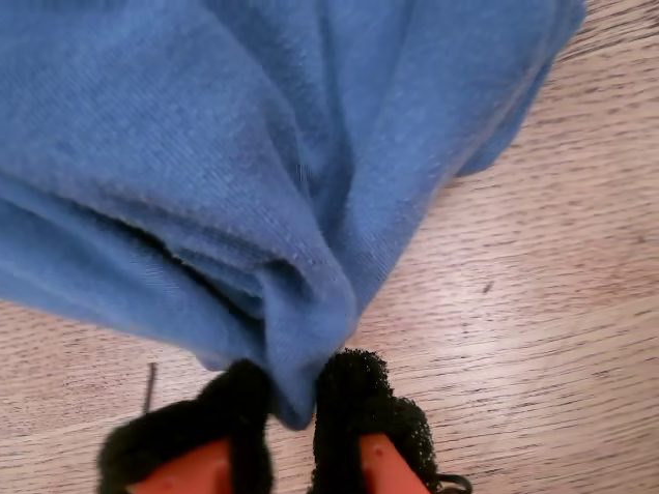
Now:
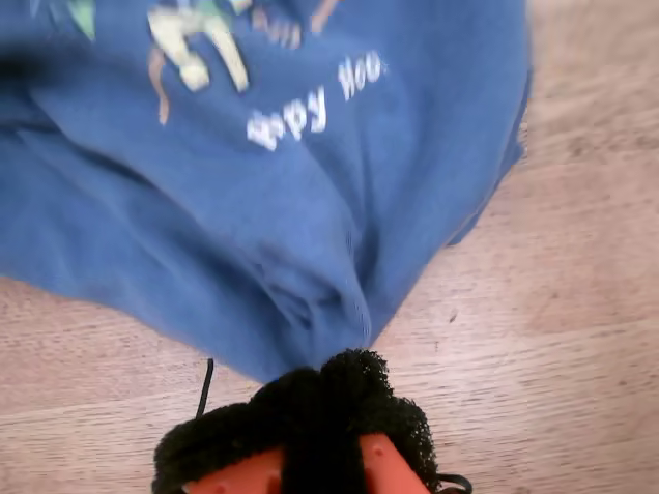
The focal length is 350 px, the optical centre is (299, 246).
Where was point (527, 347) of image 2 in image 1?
[603, 321]
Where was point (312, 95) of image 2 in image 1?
out of view
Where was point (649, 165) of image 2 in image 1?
out of view
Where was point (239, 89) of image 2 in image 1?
out of view
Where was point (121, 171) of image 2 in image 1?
out of view
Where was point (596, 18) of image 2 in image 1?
out of view
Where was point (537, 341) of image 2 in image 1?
[617, 311]
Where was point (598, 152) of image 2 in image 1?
out of view
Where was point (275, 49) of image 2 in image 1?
out of view
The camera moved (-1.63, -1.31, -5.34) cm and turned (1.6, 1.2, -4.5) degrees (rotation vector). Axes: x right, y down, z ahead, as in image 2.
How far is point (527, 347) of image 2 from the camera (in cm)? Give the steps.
Same point in image 1: (603, 321)
Lens distortion: small
Corrected for the turn = (603, 321) rotated by (-1.6, -1.2, 4.5) degrees = (585, 353)
Parallax in x = 585 - 527 = 58 px
Pixels from centre = 585 - 299 = 286 px
Depth = (focal length * move right - pixels from centre * move ahead) / parallax = (350 * (-1.63) - 286 * (-5.34)) / 58 = (-570.5 - (-1527.24)) / 58 = 956.74 / 58 = 16.5 cm
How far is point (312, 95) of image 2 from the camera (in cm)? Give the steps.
Same point in image 1: out of view, so can't triangulate
Depth ~ 14.8 cm
